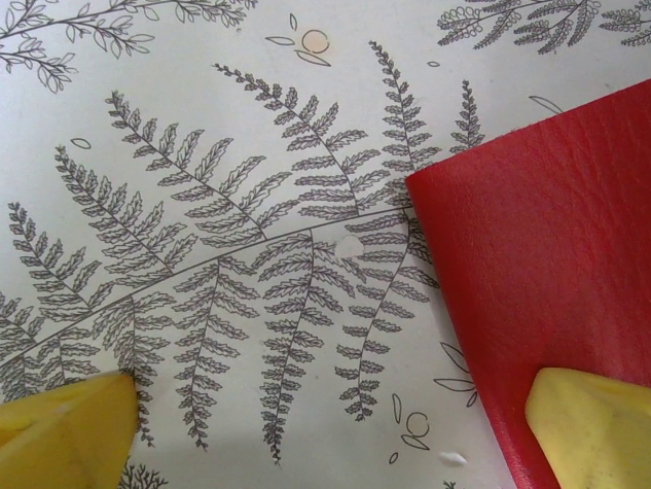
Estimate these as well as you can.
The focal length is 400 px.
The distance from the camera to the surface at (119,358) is 98 millimeters.
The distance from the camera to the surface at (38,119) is 104 millimeters.
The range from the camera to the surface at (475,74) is 112 millimeters.
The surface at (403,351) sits 101 millimeters from the camera.
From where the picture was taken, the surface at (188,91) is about 107 millimeters away.
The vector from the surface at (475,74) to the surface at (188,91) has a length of 79 millimeters.
